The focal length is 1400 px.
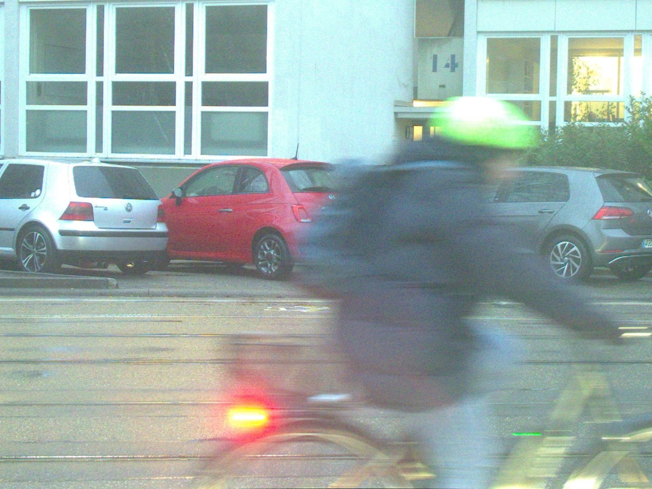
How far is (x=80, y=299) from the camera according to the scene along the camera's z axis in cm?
1468

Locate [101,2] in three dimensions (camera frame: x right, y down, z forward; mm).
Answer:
(-4184, -4481, 26066)

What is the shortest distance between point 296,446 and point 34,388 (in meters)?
4.98

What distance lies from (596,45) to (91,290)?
21.7m

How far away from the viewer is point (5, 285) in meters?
15.0

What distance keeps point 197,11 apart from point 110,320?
14.0m

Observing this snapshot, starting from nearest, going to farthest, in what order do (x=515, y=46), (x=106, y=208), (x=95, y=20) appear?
(x=106, y=208) < (x=95, y=20) < (x=515, y=46)

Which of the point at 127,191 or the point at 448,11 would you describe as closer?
the point at 127,191

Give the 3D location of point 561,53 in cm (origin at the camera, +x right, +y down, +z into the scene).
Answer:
(509, -411, 3014)

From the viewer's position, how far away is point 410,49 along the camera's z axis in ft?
102

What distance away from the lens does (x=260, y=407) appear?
3985 mm

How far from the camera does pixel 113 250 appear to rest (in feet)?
53.7

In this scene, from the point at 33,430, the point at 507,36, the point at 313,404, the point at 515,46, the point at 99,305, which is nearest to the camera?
the point at 313,404

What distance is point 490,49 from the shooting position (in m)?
30.7

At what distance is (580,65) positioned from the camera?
30.0 meters

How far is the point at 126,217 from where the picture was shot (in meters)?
16.4

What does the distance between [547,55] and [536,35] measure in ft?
17.9

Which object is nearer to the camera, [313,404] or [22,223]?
[313,404]

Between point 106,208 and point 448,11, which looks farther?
point 448,11

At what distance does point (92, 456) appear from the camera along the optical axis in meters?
6.83

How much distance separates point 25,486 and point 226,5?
64.4 feet

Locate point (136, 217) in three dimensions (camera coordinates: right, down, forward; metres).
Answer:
(-2.24, -0.31, 16.49)

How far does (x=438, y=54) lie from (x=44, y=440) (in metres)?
25.5
